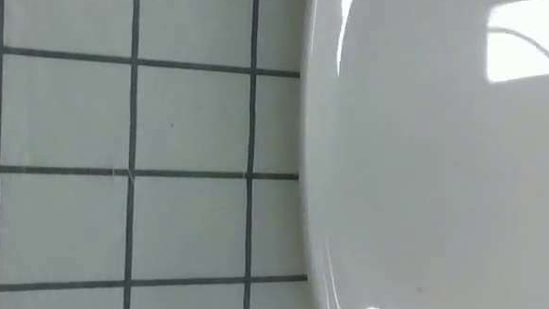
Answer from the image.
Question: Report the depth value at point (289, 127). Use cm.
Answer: Maybe 33 centimetres.

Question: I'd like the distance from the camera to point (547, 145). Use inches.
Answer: I'd say 15 inches.

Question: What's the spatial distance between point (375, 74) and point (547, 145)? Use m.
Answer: Estimated: 0.09 metres.

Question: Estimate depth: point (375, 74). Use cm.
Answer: That's 34 centimetres.

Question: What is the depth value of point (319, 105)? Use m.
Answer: About 0.33 metres from the camera.

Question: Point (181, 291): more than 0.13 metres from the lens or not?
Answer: Yes

